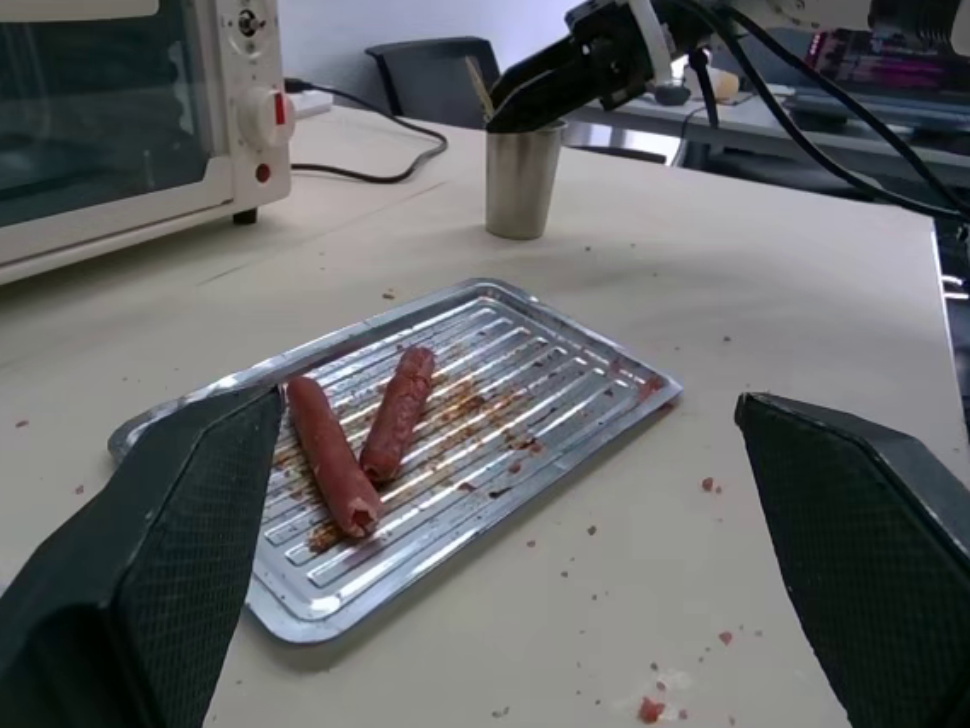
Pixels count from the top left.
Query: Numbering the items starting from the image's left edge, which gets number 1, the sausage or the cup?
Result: the sausage
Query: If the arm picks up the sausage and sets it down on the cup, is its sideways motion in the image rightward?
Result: yes
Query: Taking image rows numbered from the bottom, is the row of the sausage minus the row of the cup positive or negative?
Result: negative
